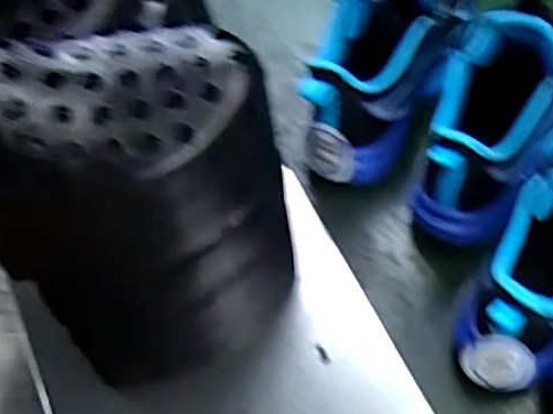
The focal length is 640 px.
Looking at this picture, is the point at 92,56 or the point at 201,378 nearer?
the point at 92,56

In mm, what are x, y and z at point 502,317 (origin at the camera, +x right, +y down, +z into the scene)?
(131, 63, 349)

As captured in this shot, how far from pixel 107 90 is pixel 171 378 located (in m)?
0.21

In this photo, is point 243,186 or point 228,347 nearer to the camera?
point 243,186

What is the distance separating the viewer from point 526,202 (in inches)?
16.00

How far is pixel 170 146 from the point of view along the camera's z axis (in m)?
0.34

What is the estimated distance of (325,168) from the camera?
541mm

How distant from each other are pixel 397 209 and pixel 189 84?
25.7 cm

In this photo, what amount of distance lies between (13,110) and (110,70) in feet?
0.16

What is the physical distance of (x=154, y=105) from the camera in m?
0.34

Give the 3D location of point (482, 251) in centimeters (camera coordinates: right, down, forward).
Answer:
(16.5, 3.5, 49.1)

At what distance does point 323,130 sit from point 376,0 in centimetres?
11.1

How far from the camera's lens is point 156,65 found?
0.35 meters

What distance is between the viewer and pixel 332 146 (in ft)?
1.73

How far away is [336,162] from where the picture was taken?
1.756ft

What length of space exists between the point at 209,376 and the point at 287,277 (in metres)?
0.09

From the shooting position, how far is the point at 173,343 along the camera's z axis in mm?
429

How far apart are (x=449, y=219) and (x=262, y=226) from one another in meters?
0.17

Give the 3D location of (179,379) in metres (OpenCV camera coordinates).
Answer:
(-0.067, 0.122, 0.454)

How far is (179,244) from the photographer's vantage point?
0.38 meters
